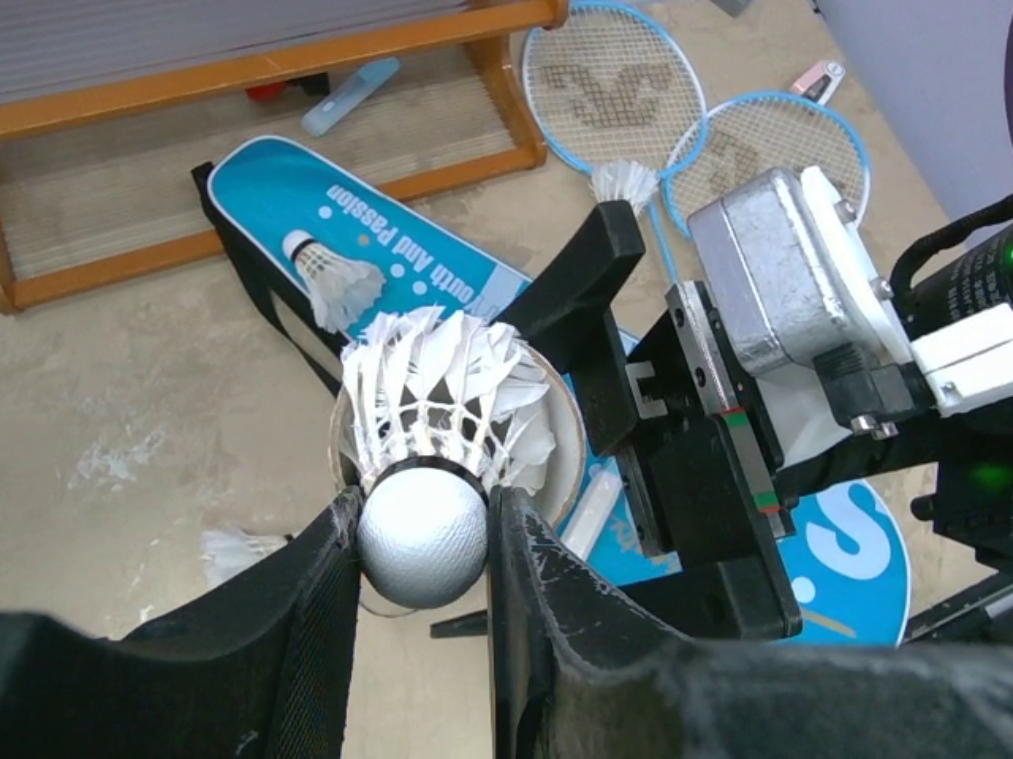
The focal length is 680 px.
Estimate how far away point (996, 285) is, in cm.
17.9
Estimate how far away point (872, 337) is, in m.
0.143
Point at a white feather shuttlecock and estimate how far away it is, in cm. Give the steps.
Position in the image: (624, 181)
Endpoints: (594, 172), (652, 194)
Span in pixels = sqrt((652 - 594)**2 + (194 - 172)**2) = 62 px
Physical span ~ 6.2 cm
Distance = focal length * physical span / span in pixels = 680 * 6.2 / 62 = 68.0 cm
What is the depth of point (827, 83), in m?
0.767
